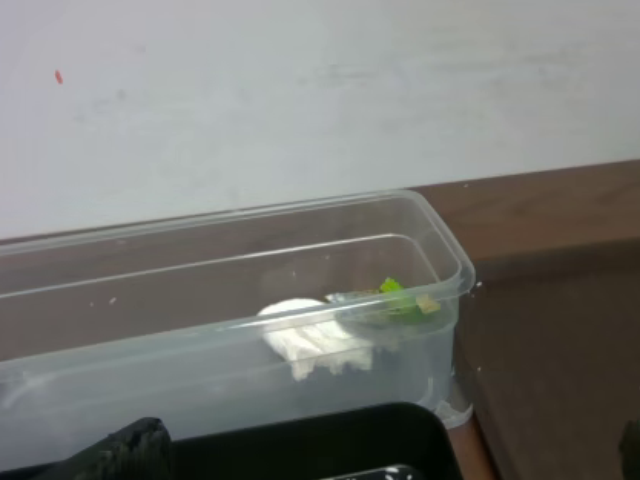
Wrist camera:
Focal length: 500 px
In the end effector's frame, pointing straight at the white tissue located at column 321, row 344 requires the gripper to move down.
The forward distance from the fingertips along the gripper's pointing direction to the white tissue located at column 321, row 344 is 14.5 cm.
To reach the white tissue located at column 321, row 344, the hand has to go left.
